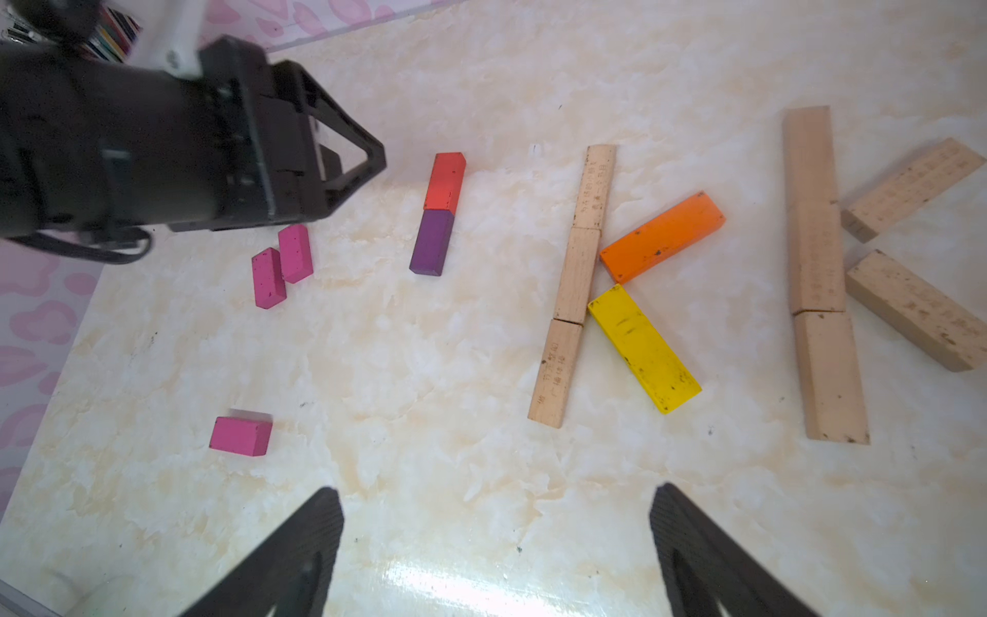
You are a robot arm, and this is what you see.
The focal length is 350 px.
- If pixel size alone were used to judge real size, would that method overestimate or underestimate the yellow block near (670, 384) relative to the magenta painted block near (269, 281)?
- overestimate
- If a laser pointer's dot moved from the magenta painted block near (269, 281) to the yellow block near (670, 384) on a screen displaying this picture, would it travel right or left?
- right
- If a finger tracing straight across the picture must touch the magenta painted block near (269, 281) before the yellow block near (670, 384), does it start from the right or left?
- left
